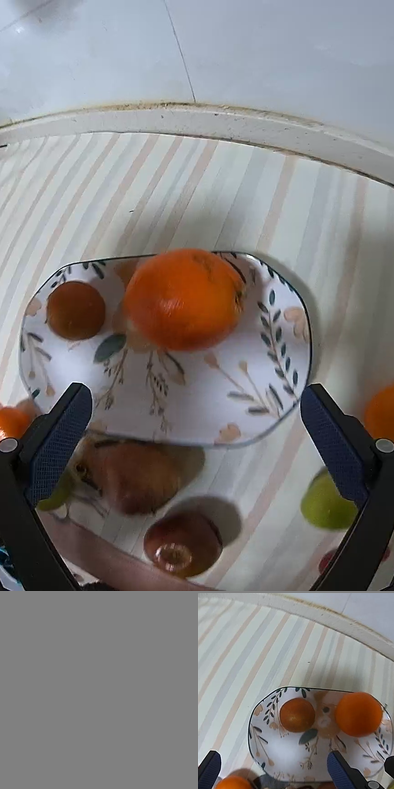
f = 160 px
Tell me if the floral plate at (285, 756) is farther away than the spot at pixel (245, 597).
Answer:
No
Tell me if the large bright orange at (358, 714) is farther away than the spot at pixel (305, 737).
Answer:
No
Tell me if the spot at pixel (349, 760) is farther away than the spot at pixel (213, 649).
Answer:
No
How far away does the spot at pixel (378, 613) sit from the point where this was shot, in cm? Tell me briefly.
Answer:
Close to 29.8 cm.
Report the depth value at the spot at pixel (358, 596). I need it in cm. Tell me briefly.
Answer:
The depth is 28.3 cm.
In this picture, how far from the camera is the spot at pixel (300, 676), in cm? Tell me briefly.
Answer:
32.0 cm, roughly.
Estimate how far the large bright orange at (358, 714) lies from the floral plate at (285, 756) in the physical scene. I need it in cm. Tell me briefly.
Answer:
Best guess: 13.8 cm.
